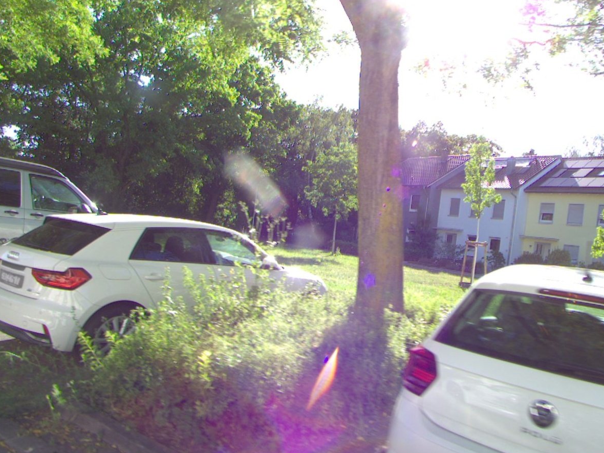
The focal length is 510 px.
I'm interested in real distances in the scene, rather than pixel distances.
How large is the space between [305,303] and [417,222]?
36516mm

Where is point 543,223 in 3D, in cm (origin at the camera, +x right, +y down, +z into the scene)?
(1738, -26, 3456)

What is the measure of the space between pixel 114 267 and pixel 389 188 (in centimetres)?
272

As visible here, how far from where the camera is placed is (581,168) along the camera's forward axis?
35.4m

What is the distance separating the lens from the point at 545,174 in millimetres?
36708

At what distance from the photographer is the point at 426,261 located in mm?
35478

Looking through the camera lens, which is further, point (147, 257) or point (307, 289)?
point (307, 289)

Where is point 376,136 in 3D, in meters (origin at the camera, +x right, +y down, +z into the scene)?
(0.77, -0.89, 5.16)

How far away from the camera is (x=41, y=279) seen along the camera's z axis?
463 cm

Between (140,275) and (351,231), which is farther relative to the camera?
(351,231)

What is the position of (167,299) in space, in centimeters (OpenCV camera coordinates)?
(-110, 58, 437)

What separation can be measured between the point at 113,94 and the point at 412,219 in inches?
932

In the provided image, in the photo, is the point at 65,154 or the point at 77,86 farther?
the point at 65,154

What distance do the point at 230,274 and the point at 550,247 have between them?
35.0 m

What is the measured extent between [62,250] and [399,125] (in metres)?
3.43

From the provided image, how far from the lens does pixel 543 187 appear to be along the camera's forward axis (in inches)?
1354

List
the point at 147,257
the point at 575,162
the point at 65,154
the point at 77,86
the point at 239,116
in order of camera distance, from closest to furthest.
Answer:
the point at 147,257
the point at 77,86
the point at 239,116
the point at 575,162
the point at 65,154

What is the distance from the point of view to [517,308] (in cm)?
252

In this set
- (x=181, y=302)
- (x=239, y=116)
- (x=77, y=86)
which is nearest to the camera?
(x=181, y=302)

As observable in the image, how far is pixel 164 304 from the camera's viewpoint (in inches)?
199

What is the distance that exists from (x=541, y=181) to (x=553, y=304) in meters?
37.0

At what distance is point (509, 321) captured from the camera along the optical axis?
8.36 ft

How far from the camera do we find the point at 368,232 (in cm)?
528
